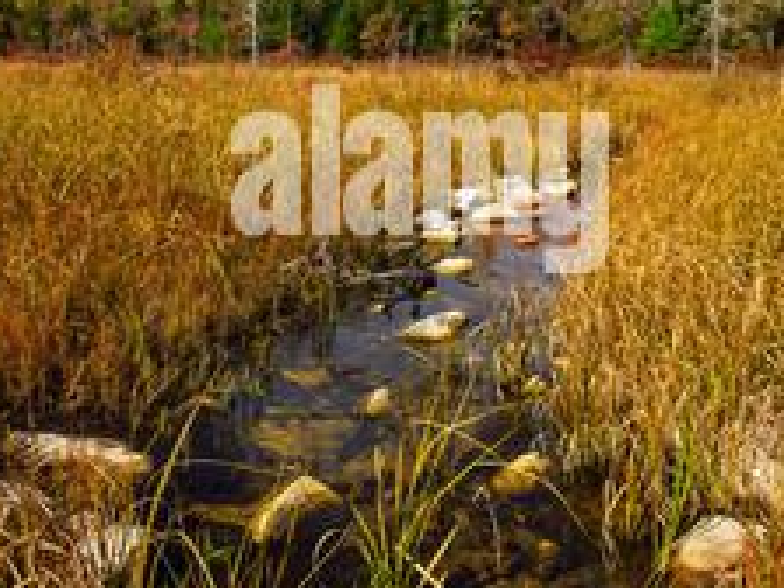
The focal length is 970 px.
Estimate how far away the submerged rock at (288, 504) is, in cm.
288.2
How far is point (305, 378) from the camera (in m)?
4.146
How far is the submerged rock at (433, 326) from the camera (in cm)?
466.0
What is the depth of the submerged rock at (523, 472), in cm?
314.5
